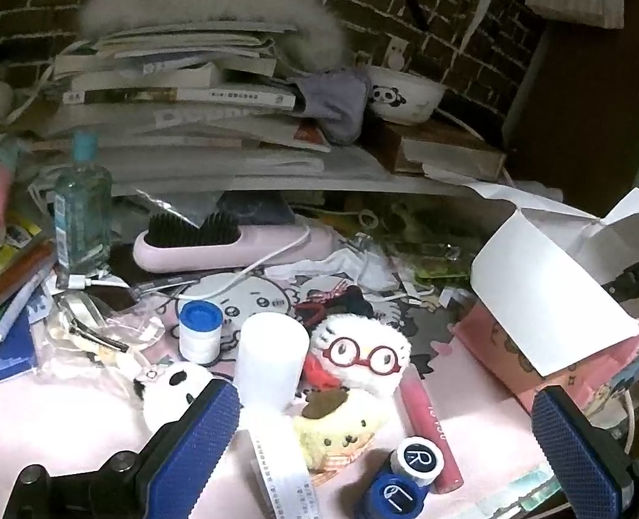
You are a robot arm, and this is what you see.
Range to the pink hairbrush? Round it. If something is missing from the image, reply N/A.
32 centimeters
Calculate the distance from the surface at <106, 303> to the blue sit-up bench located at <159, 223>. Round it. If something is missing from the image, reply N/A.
N/A
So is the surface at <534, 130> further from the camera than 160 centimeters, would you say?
no
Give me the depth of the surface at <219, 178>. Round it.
33 centimeters
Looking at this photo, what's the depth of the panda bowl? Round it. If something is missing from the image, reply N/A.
40 centimeters
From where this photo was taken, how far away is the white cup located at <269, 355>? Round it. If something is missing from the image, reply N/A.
19 centimeters
